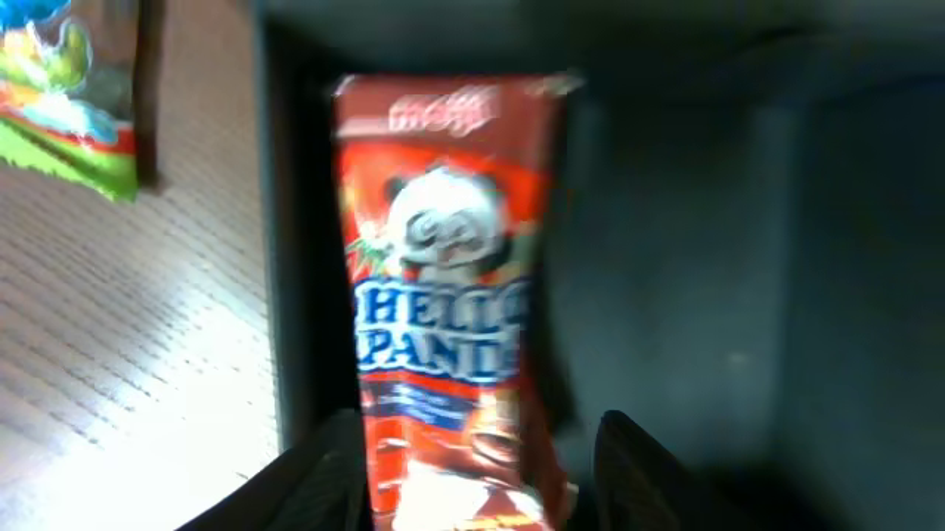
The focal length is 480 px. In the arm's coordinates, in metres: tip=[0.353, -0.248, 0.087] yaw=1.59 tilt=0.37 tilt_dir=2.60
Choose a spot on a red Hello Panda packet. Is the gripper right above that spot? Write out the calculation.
Red Hello Panda packet: pixel (451, 280)
Spot straight below the gripper: (444, 368)
Error right in the picture ~ 0.001 m
Error up in the picture ~ 0.025 m
Picture right, in the arm's axes = (cos(yaw), sin(yaw)) = (cos(1.59), sin(1.59)) = (-0.019, 1.000)
Picture up, in the arm's axes = (-sin(yaw), cos(yaw)) = (-1.000, -0.019)
Move = error right * picture right + error up * picture up = 0.001 * (-0.019, 1.000) + 0.025 * (-1.000, -0.019) = (-0.025, 0.001) m
Goal = tip + move = (0.353, -0.248) + (-0.025, 0.001) = (0.328, -0.247) m
Distance to move = sqrt((-0.025)**2 + 0.001**2) = 0.025 m
Lined up (within 0.02 m)? 0.025 >= 0.02, so no
